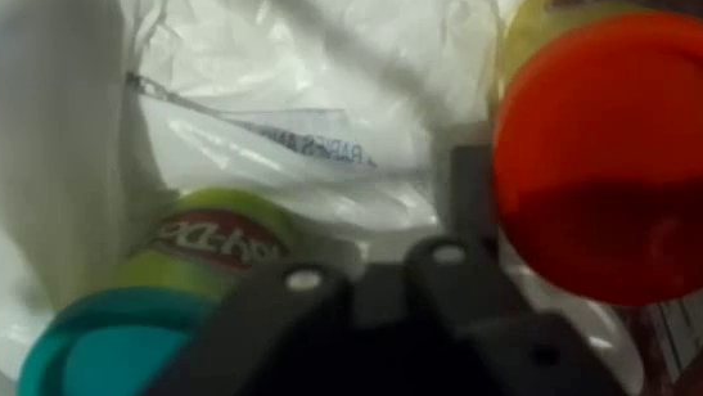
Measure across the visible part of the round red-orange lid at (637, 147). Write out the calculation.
True size ≈ 4.9 cm
Opposite edges: (588, 24), (694, 290)
Size in pixels = √((694 − 588)² + (290 − 24)²) = 286 px
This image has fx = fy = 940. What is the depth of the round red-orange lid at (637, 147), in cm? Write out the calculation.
Depth = focal length × true size ÷ size in pixels = 940 × 4.9 ÷ 286 = 16.1 cm
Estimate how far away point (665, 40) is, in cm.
14.9
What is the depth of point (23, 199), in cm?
17.3
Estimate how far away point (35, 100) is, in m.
0.176
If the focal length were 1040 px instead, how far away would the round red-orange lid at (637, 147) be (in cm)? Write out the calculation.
Depth = focal length × true size ÷ size in pixels = 1040 × 4.9 ÷ 286 = 17.8 cm
